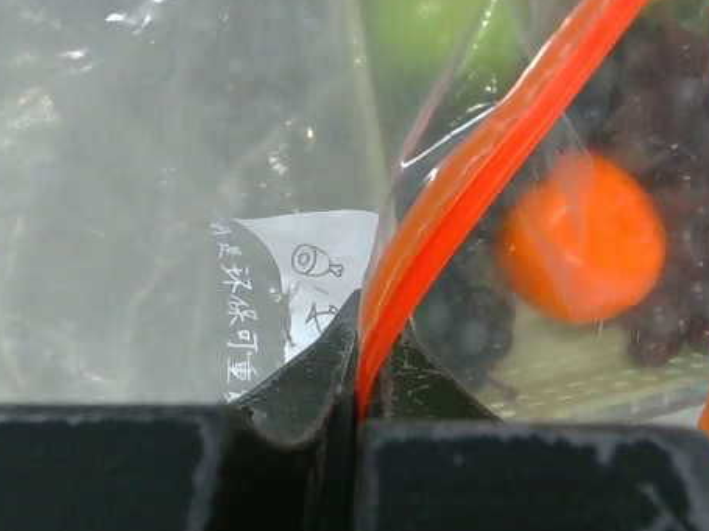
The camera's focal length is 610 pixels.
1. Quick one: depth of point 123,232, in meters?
0.288
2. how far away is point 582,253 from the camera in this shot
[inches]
10.6
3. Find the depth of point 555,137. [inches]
10.6
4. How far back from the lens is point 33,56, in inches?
11.2
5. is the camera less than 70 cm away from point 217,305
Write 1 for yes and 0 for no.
1
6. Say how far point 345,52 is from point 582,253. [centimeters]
15.4
